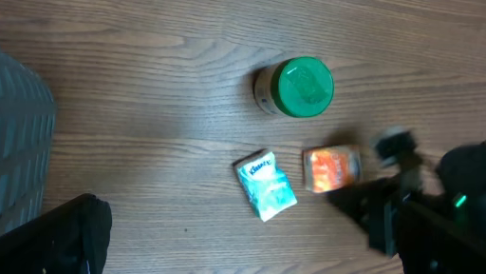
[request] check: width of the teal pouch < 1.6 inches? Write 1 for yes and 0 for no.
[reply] 0
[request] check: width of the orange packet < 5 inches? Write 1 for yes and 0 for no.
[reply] 1
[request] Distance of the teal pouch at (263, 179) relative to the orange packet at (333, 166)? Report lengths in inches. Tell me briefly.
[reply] Looks like 3.9 inches.
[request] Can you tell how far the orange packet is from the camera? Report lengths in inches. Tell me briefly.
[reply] That's 15.9 inches.
